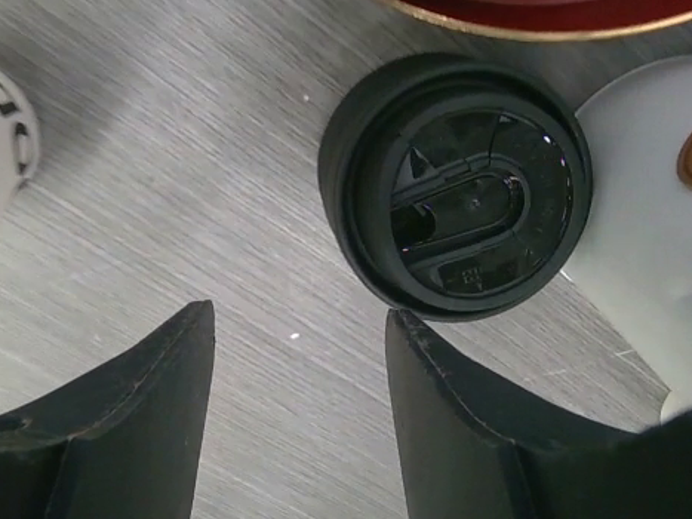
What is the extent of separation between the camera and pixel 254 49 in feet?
0.702

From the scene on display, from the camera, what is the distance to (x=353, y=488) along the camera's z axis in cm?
31.2

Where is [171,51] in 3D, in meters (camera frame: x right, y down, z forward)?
(-0.066, -0.078, 0.212)

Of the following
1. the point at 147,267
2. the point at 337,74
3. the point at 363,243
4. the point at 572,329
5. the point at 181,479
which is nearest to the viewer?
the point at 181,479

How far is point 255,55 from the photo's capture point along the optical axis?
215 millimetres

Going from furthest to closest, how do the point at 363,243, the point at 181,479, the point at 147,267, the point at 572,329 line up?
the point at 572,329
the point at 147,267
the point at 363,243
the point at 181,479

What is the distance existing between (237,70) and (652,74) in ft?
0.506

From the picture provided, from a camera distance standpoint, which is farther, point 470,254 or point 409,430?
point 470,254

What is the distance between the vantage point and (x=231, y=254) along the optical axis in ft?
0.816

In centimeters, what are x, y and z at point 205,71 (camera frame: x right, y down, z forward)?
(-5.4, -7.1, 21.6)

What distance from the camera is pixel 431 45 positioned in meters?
0.219

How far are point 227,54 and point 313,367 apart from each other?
146mm

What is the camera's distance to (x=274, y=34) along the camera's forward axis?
212 millimetres

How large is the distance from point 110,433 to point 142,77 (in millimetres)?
178

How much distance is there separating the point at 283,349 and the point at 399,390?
0.150 m

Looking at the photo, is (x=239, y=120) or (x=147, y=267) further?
(x=147, y=267)

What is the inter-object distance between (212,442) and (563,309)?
18.3cm

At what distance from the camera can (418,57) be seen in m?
0.214

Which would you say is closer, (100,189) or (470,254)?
(470,254)

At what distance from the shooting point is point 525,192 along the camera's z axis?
0.197 metres

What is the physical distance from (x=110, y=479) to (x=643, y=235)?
166mm

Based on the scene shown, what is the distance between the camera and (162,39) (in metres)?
0.210

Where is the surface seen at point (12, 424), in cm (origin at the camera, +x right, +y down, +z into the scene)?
(-4.1, 2.1, 6.9)
